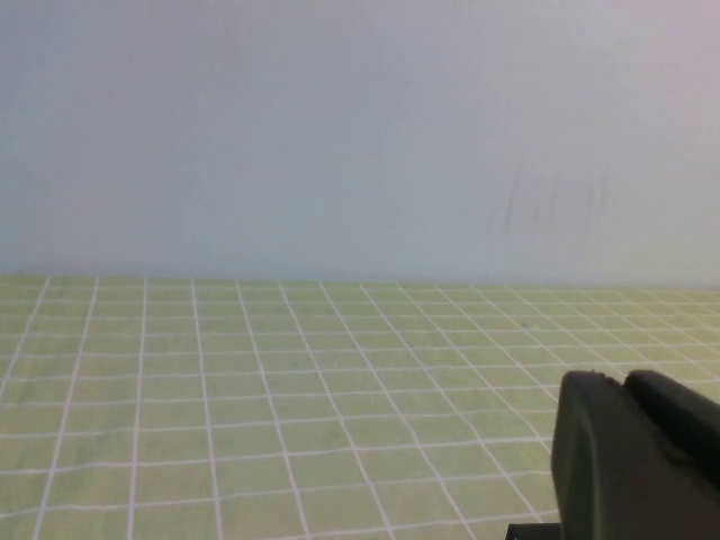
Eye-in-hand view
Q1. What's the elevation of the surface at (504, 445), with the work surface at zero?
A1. 0 millimetres

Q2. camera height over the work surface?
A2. 266 millimetres

